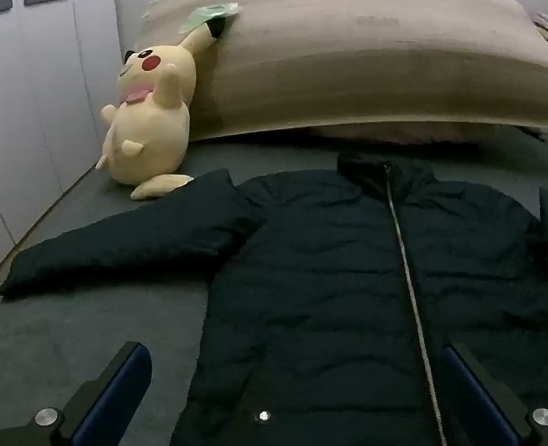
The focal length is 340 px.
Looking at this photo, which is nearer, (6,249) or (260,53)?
(260,53)

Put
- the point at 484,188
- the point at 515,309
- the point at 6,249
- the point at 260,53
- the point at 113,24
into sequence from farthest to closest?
1. the point at 113,24
2. the point at 6,249
3. the point at 260,53
4. the point at 484,188
5. the point at 515,309

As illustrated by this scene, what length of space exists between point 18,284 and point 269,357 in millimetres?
384

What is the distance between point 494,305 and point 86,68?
6.162ft

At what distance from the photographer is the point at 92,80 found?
1.501 m

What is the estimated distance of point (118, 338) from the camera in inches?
13.36

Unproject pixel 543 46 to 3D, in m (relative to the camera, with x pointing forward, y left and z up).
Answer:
(0.572, -0.681, 0.476)

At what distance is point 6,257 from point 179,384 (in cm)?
125.6

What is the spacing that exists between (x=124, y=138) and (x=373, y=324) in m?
0.505

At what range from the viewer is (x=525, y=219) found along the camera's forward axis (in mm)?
441

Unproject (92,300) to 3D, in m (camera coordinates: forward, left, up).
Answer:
(0.386, 0.238, -0.097)

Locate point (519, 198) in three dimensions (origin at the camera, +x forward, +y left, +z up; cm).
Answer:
(55.9, -50.0, 6.0)

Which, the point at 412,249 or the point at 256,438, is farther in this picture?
the point at 412,249

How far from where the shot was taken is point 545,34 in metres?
0.987

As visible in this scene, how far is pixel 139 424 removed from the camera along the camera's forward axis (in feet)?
0.842

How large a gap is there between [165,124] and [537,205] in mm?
745

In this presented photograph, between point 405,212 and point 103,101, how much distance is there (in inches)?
69.52

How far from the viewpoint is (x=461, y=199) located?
0.505 m

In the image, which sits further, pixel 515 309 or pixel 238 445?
pixel 515 309

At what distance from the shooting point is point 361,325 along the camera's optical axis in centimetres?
32.9

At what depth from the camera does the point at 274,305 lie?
0.358 m

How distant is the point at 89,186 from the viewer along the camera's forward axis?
26.05 inches

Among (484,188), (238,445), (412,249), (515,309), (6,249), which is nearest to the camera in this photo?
(238,445)
